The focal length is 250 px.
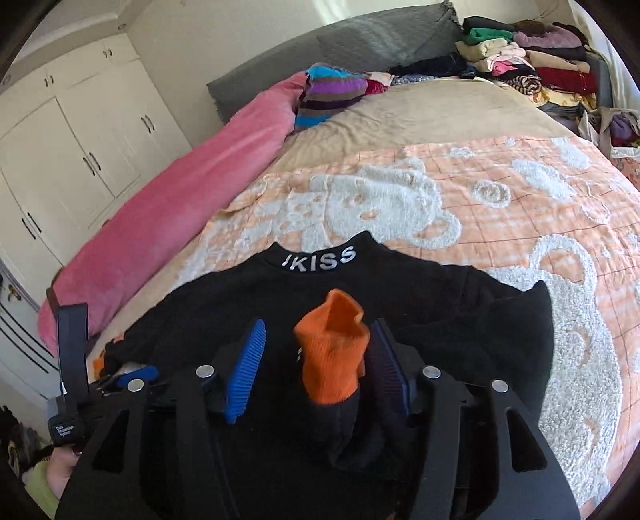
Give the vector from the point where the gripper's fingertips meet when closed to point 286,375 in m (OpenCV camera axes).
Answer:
(-0.028, 0.060, 0.065)

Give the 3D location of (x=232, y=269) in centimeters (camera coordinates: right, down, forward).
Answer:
(-12.5, 0.9, 34.5)

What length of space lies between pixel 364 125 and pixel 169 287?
713mm

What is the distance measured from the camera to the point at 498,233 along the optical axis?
0.751ft

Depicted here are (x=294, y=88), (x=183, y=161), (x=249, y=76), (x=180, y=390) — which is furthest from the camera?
(x=249, y=76)

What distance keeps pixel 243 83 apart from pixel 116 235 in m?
1.758

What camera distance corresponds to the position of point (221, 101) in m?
1.673

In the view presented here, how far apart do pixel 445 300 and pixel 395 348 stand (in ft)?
0.417

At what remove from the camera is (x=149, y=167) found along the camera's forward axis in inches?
72.91

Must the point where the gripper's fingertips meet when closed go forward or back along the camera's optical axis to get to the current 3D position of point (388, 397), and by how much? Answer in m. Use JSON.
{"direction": "back", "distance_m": 0.054}

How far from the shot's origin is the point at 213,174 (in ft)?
1.976

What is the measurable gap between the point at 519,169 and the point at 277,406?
1.548 ft

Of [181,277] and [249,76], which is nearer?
[181,277]

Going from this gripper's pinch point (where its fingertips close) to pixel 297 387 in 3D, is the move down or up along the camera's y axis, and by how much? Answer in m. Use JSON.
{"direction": "down", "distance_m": 0.065}

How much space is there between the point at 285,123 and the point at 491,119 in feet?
2.234

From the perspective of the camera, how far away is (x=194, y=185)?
574 mm

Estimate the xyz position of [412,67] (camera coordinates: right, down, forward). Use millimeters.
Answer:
(616, -1284, 1133)

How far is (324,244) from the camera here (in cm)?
33.3

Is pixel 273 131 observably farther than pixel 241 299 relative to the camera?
Yes

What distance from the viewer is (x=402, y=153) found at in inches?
17.23

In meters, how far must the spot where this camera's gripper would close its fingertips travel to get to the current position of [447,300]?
0.122

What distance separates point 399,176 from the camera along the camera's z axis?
1.200 ft

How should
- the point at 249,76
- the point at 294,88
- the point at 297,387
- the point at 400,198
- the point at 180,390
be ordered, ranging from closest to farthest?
the point at 180,390, the point at 297,387, the point at 400,198, the point at 294,88, the point at 249,76

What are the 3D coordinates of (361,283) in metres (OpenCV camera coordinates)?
(0.043, 0.020, 0.241)

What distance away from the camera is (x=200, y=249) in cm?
49.3

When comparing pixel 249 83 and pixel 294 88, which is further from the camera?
pixel 249 83

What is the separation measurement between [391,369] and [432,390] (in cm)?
1.9
